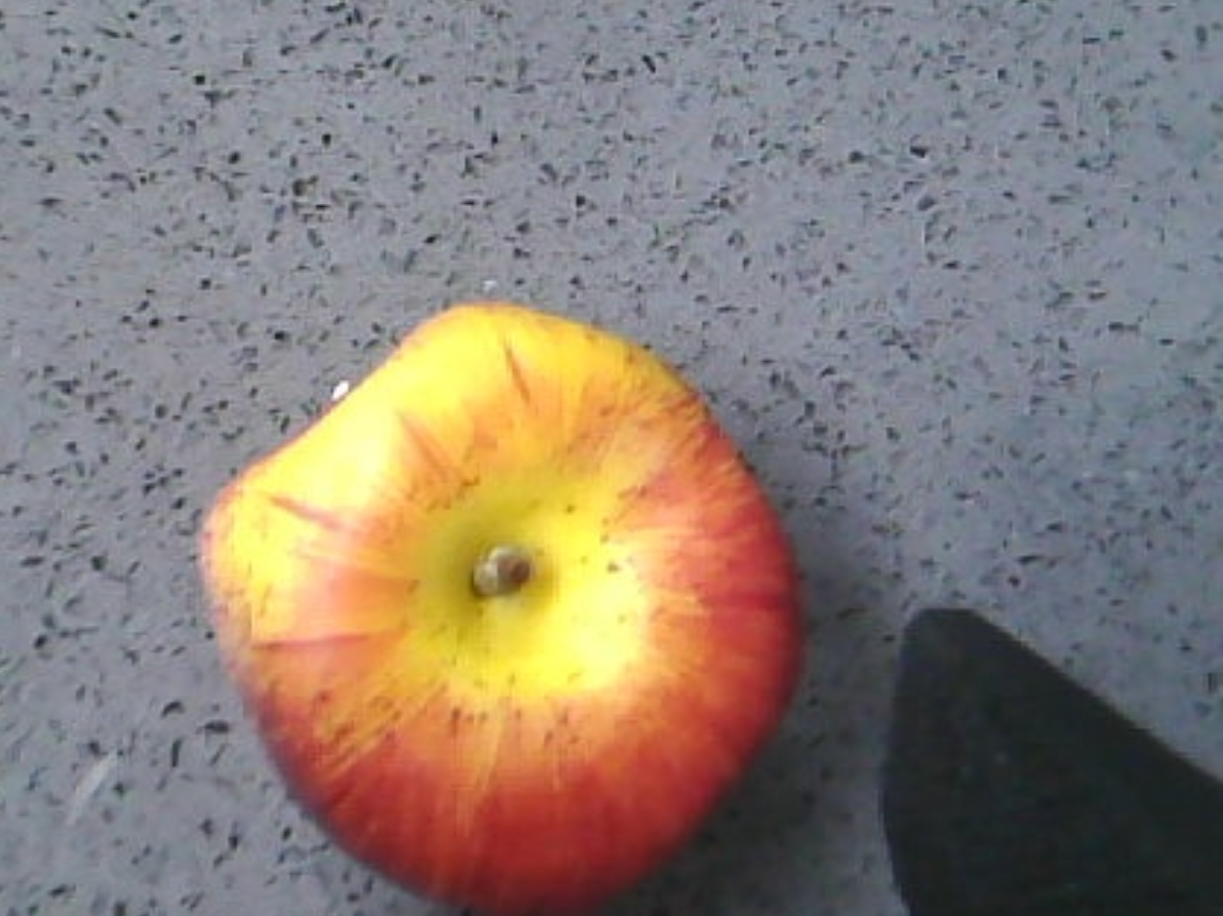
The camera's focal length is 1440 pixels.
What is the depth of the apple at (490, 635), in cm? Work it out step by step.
True size ≈ 6.0 cm
Edge pixels: (299, 794), (728, 440)
Apparent size = √((728 − 299)² + (794 − 440)²) = 556 px
Distance = focal length × true size ÷ apparent size = 1440 × 6.0 ÷ 556 = 15.5 cm
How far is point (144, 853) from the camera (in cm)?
20.1
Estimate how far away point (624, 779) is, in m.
0.149
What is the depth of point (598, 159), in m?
0.234
